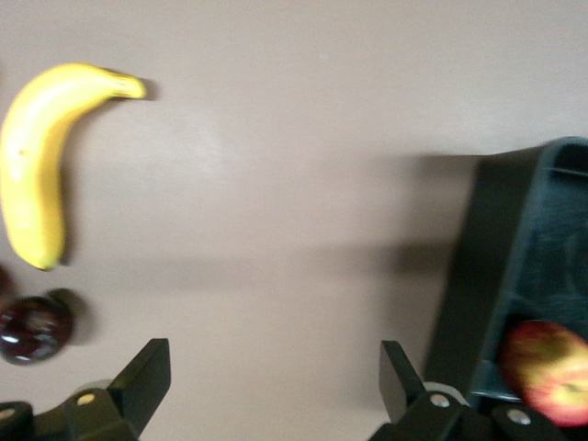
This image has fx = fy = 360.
From the camera's view, which side of the apple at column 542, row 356, left or right, is farther from the gripper?
(A) right
(B) left
(A) right
If this photo were mirrored by mistake, on which side of the banana would the apple appear, left or right?
(A) left
(B) right
(A) left
If the robot shifts sideways to the camera's left, does it go away from or toward the small dark purple fruit at column 35, row 323?
(A) toward
(B) away from
(A) toward
Which side of the image, left or right, is farther from the banana?
(A) left
(B) right
(B) right
